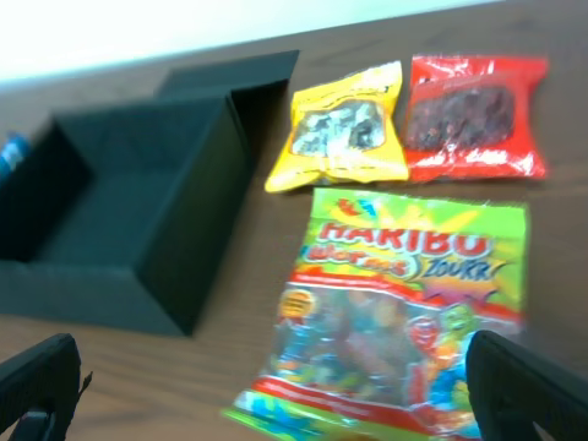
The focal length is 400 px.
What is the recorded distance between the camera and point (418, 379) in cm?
20.6

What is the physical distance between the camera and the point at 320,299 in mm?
248

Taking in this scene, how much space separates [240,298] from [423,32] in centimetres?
40.9

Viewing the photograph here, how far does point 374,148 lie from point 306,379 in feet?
0.59

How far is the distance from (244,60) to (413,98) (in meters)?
0.28

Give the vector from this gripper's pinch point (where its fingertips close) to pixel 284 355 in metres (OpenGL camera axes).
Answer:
(0.001, -0.042, -0.130)

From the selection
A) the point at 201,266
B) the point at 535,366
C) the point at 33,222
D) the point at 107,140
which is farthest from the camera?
the point at 107,140

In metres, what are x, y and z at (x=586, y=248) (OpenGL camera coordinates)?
(0.178, -0.017, -0.254)

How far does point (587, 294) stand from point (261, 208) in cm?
22.5

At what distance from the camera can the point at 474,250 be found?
0.826 feet

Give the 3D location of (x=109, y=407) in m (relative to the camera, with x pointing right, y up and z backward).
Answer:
(-0.117, -0.118, -0.243)

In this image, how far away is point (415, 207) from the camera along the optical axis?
0.947 feet

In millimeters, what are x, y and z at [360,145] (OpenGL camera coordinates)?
(52, 59, -317)

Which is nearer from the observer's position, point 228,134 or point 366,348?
point 366,348

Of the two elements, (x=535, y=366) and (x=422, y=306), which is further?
(x=422, y=306)

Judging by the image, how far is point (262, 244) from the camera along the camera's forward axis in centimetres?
31.0

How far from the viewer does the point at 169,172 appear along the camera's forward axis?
0.40m

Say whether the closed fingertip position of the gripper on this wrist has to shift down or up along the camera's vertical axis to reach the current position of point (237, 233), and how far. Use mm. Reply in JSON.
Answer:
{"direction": "up", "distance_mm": 24}

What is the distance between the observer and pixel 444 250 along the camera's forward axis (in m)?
0.26

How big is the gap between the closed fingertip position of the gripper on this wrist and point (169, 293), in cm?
16.2

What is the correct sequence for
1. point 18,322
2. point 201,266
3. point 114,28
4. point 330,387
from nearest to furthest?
point 330,387 → point 201,266 → point 18,322 → point 114,28

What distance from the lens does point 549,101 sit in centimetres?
35.8

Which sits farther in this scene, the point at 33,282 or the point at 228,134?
the point at 228,134

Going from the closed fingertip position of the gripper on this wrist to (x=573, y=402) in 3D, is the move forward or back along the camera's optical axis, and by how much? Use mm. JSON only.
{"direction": "back", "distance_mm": 29}

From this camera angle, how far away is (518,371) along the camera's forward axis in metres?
0.08

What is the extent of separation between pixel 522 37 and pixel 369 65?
6.33 inches

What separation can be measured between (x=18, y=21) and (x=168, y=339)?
70.8cm
